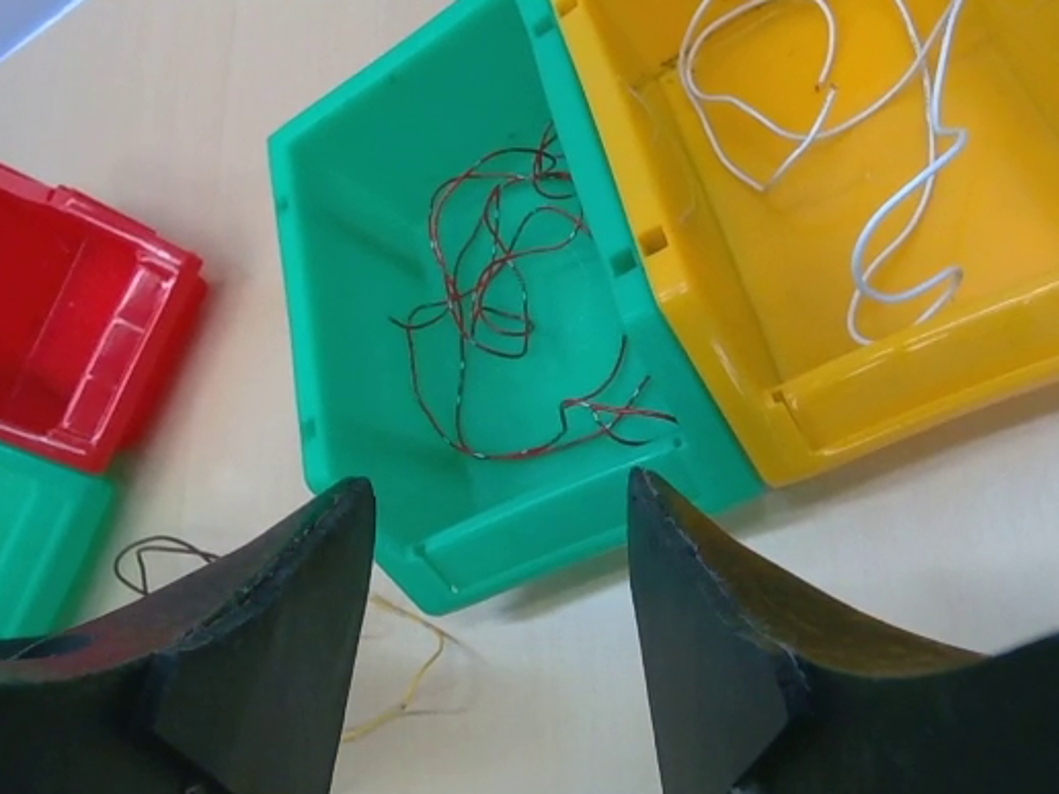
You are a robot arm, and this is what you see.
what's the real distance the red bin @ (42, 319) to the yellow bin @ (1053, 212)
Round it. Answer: 54 cm
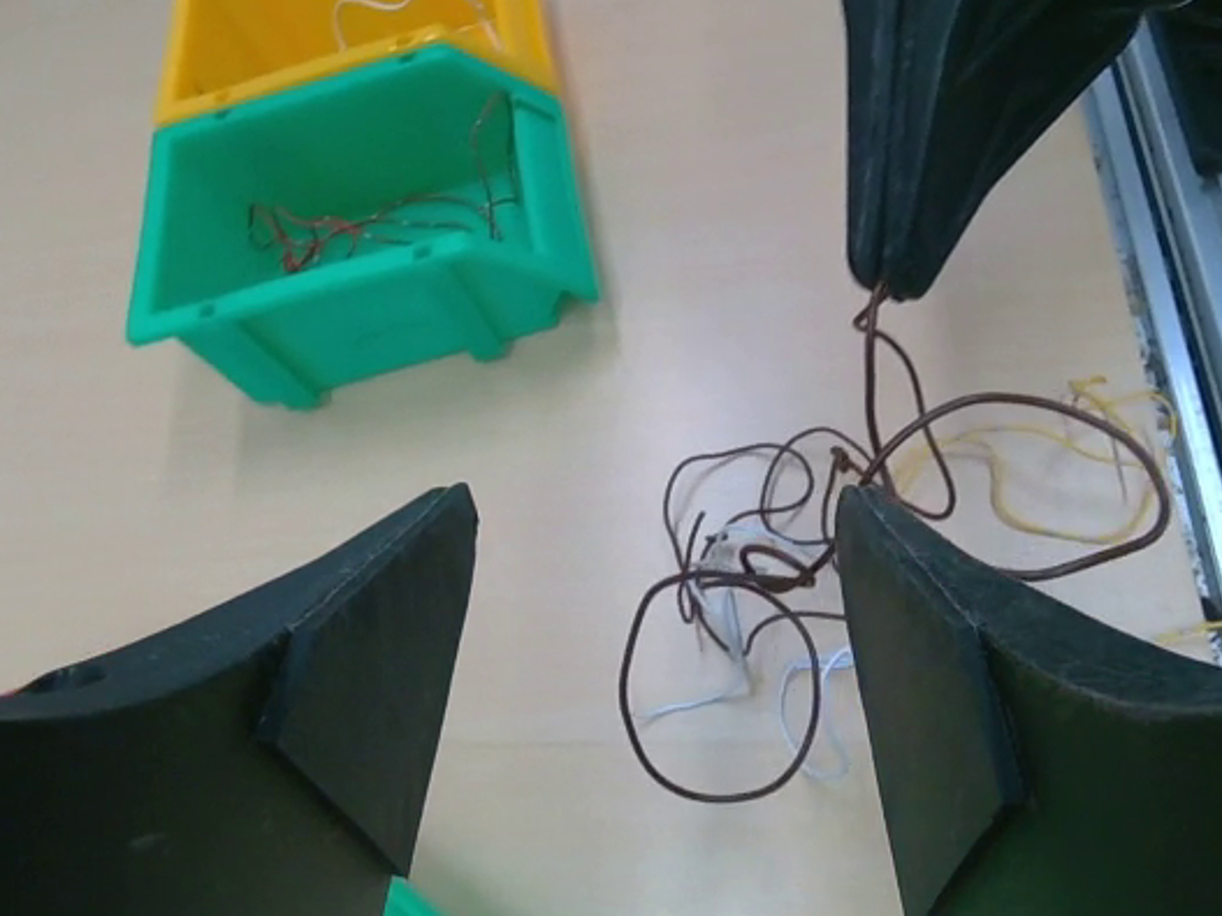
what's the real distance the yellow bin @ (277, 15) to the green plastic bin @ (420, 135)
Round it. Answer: 14 cm
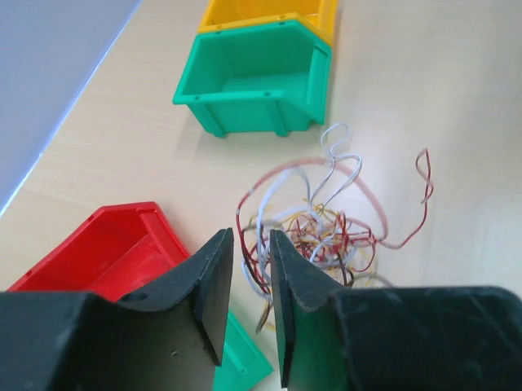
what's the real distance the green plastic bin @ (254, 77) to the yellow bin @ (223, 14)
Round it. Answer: 11 cm
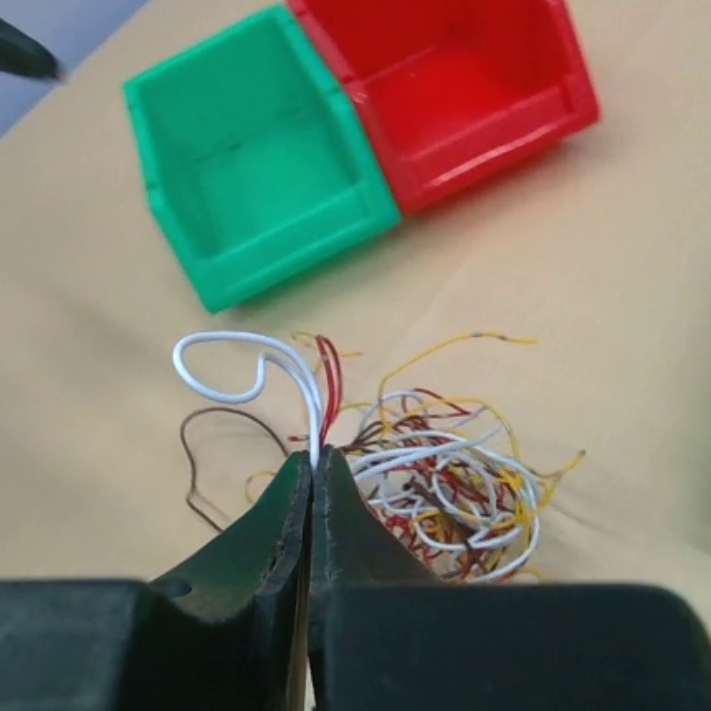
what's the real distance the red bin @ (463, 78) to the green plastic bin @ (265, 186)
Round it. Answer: 15 cm
